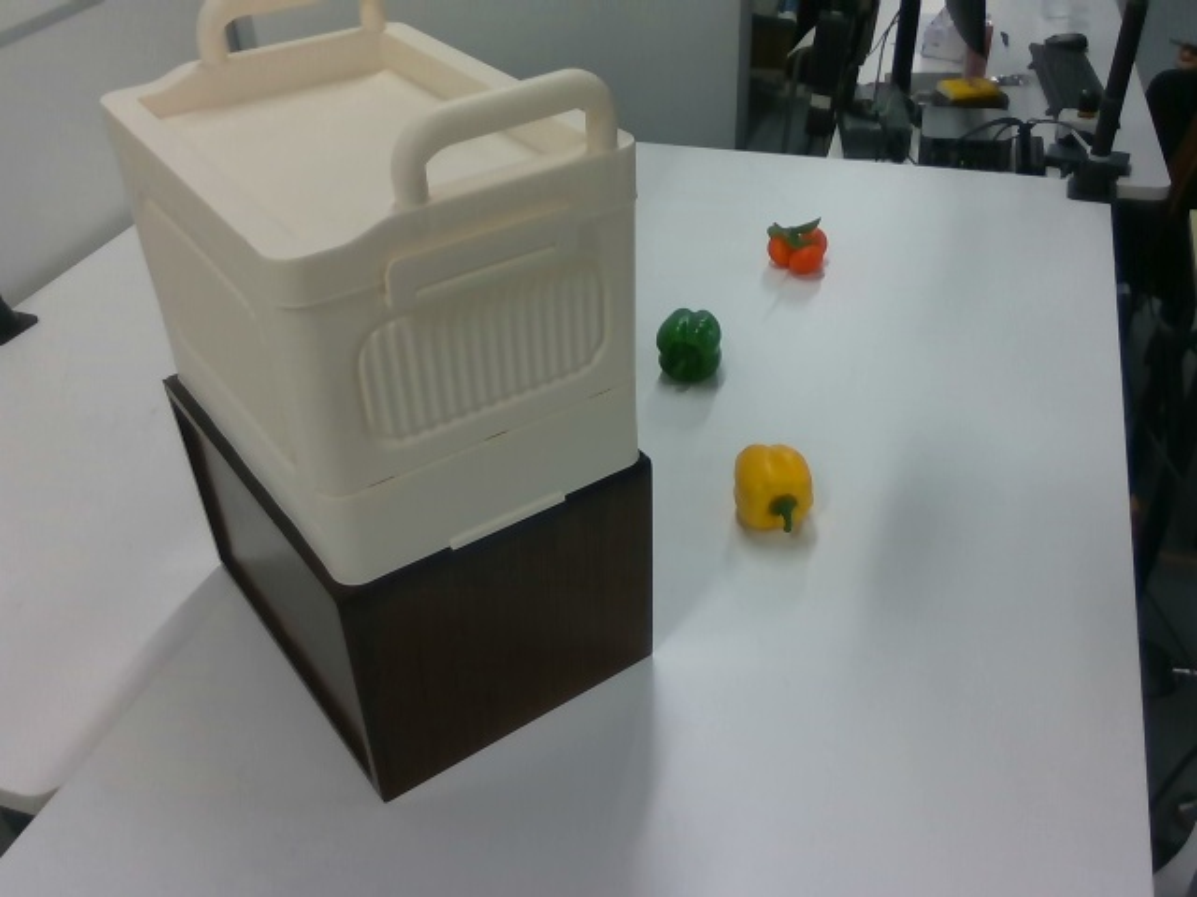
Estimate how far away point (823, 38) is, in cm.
93.1
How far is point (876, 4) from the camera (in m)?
1.021
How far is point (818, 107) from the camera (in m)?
0.974
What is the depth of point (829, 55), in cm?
93.4
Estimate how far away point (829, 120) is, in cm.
98.3
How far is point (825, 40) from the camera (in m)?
0.931
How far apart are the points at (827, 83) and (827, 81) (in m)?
0.001
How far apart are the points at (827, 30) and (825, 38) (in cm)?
0.6
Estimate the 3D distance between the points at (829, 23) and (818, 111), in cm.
7.6
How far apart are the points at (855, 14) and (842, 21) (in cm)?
3.0
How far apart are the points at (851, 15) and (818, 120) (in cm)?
8.7
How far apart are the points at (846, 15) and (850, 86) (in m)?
0.112
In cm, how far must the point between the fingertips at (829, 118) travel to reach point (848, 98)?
4.4
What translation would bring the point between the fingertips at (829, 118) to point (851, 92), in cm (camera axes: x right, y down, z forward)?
2.5, -3.1, 2.3
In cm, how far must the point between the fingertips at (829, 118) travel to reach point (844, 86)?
4.6
